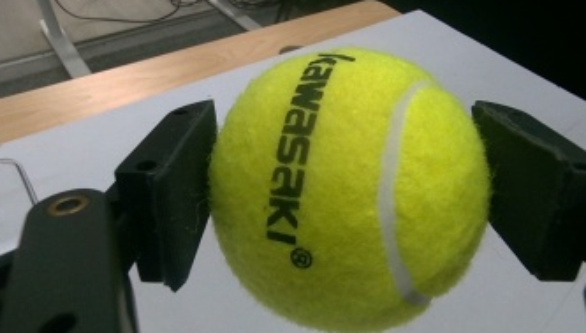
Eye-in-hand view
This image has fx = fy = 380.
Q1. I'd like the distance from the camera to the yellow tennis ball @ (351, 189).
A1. roughly 0.075 m

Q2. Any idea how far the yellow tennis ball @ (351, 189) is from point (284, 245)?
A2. roughly 0.019 m

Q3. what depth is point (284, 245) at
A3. roughly 0.081 m

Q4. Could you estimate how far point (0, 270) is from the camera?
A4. roughly 0.072 m

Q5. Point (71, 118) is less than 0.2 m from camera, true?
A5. nope

